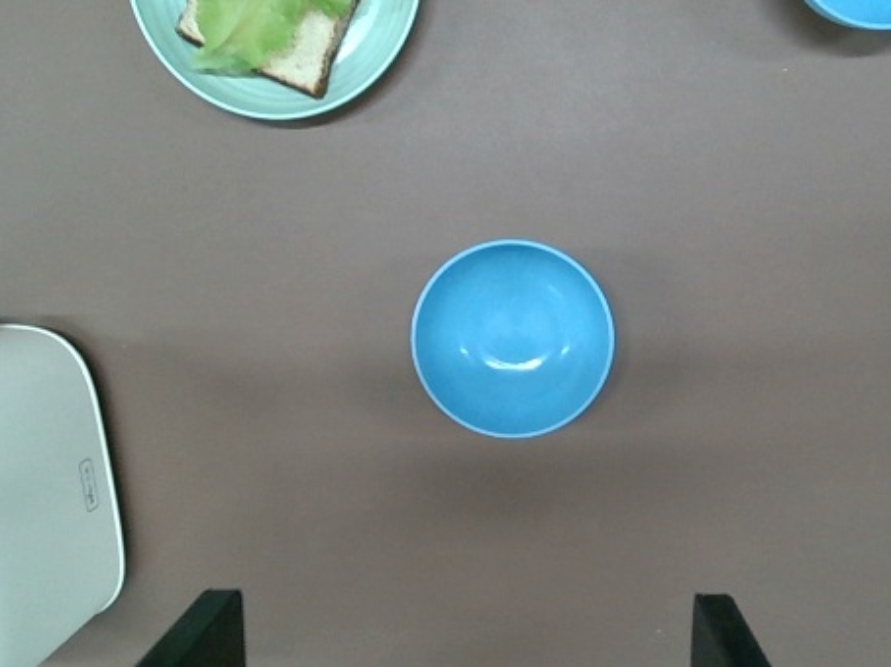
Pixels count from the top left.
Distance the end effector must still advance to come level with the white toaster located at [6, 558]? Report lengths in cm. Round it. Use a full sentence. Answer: The gripper's remaining advance to be level with the white toaster located at [6, 558] is 29cm.
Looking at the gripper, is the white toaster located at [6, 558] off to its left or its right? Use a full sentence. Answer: To bring the tool in line with the white toaster located at [6, 558], nudge it left.
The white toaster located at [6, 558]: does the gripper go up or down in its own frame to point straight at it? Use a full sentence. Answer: To aim directly at the white toaster located at [6, 558], the end effector must shift, in its own frame, down.
